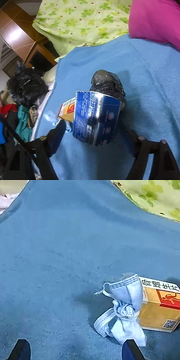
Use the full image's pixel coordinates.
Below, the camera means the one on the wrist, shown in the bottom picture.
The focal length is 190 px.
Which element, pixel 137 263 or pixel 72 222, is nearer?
pixel 137 263

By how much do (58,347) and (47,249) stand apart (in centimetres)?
18.2

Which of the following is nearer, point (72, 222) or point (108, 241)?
point (108, 241)

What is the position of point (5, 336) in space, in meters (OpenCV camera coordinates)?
(-0.086, 0.067, 0.175)

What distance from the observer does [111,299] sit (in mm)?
252

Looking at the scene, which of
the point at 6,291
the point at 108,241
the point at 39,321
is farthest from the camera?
the point at 108,241

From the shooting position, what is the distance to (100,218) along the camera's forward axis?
0.473m

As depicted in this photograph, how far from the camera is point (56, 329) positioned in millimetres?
196

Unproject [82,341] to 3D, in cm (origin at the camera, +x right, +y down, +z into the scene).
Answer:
(-0.7, 7.5, 19.1)

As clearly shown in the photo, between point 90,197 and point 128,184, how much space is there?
0.319 meters

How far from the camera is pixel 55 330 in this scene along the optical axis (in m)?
0.196

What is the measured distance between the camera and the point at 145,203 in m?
0.746

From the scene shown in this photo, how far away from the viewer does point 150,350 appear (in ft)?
0.656

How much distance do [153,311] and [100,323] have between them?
0.208 feet

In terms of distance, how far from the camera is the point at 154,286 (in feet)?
0.743

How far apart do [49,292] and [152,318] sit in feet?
0.429

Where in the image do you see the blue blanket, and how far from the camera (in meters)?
[19,273], 0.254 meters

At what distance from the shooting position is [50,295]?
0.770 ft
